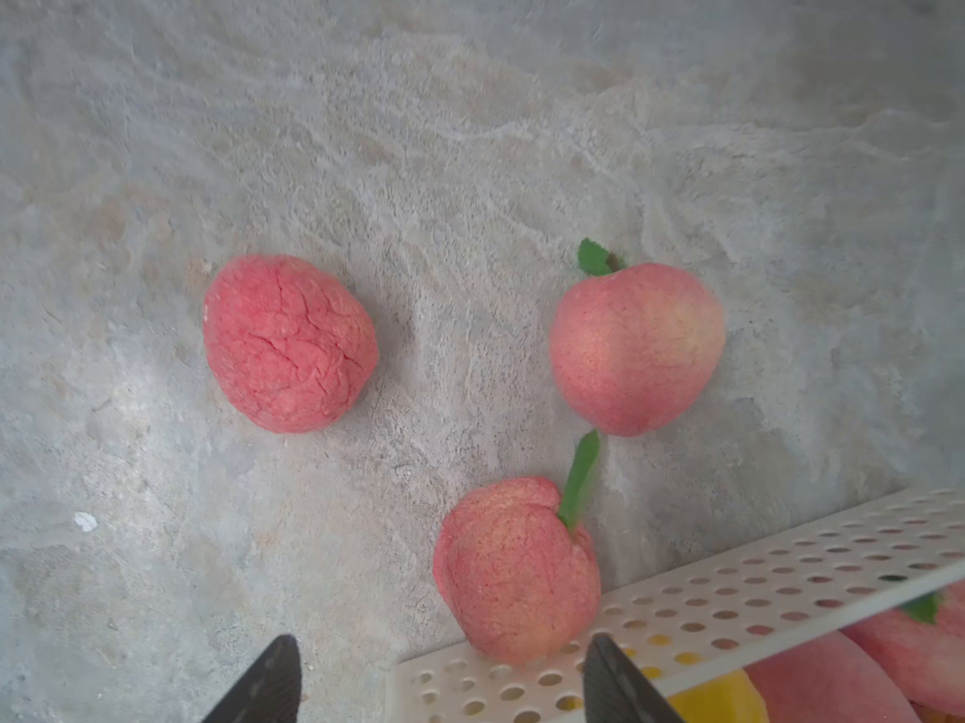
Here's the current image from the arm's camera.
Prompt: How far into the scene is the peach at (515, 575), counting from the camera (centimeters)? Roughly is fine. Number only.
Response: 15

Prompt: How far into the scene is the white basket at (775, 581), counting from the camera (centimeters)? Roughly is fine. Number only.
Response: 17

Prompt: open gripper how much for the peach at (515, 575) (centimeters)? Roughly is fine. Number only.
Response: 6

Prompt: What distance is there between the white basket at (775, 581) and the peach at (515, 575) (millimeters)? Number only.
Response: 112

